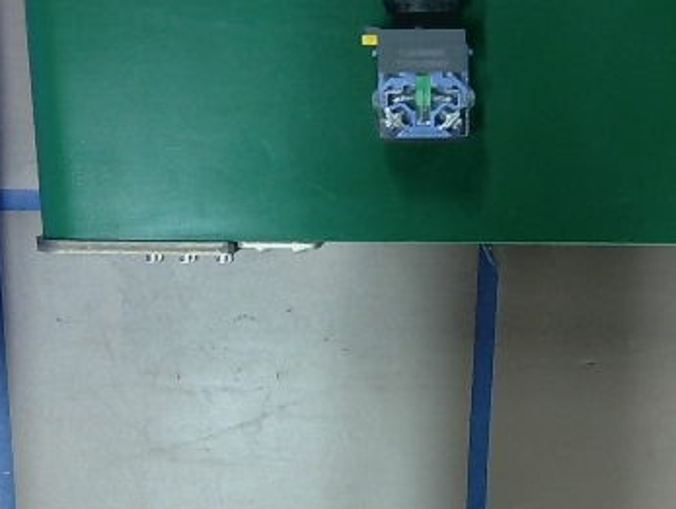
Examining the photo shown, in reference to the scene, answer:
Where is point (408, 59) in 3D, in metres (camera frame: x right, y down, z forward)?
(0.026, -0.071, 0.334)

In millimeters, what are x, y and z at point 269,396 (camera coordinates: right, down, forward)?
(-34, 71, 451)

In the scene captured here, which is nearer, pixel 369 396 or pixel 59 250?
pixel 59 250

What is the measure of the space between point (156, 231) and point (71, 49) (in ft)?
0.245

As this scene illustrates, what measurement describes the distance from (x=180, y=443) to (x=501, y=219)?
0.208 metres

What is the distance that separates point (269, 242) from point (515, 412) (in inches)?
6.37

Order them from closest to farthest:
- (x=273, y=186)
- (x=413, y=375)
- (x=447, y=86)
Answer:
1. (x=447, y=86)
2. (x=273, y=186)
3. (x=413, y=375)

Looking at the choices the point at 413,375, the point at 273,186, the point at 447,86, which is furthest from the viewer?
the point at 413,375

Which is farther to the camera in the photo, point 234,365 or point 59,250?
point 234,365

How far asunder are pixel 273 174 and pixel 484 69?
0.299ft

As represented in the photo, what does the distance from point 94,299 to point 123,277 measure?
0.018m

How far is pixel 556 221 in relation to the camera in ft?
1.160

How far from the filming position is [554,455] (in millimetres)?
444

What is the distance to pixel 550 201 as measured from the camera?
35.3 centimetres

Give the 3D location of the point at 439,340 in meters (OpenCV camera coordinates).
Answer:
(0.050, 0.042, 0.440)

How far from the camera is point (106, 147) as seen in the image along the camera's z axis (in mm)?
365

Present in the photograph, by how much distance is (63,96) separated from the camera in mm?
363

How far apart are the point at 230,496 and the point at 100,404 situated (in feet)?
0.261

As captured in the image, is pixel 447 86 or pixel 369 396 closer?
pixel 447 86

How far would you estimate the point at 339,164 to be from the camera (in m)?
0.358

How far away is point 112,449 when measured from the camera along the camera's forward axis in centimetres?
46.1

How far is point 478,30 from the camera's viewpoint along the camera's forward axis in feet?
1.138

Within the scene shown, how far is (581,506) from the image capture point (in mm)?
447
